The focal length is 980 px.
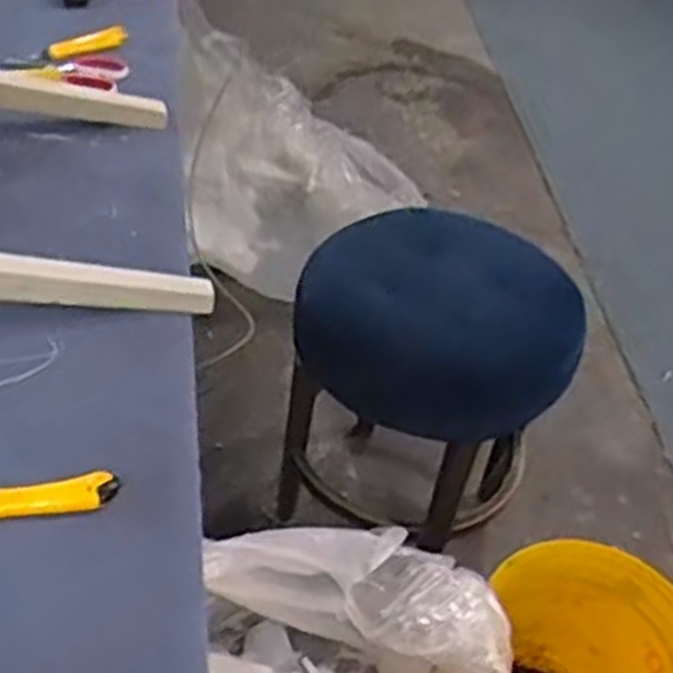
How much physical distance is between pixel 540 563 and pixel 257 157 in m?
1.31

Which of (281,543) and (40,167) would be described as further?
(40,167)

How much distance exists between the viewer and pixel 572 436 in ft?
6.46

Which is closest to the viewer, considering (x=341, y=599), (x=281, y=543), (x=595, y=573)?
(x=281, y=543)

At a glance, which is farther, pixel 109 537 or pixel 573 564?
pixel 573 564

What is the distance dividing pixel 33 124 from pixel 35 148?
33 millimetres

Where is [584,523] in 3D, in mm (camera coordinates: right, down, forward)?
(482, 364, 1928)

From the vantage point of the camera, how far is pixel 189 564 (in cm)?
94.6

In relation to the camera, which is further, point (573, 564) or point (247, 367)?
point (247, 367)

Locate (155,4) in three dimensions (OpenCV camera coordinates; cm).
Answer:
(-34.1, -62.1, 185.9)

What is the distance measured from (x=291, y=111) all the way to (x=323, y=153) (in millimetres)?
149

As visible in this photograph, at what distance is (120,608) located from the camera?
2.897 feet

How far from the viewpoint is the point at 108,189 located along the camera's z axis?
54.38 inches

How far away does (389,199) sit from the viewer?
8.477 ft

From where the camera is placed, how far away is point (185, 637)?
879mm

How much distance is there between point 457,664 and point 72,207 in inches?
32.65

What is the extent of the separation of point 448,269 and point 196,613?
805 millimetres

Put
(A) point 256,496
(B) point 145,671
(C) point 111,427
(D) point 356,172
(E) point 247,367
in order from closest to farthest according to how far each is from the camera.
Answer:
(B) point 145,671 → (C) point 111,427 → (A) point 256,496 → (E) point 247,367 → (D) point 356,172

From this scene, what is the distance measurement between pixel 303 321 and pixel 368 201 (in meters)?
0.93

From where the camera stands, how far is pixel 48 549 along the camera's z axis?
2.979 feet

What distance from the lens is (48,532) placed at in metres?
0.92

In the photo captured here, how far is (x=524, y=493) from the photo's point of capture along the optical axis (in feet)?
6.21

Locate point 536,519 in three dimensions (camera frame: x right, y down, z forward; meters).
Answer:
(0.384, 0.352, 1.900)
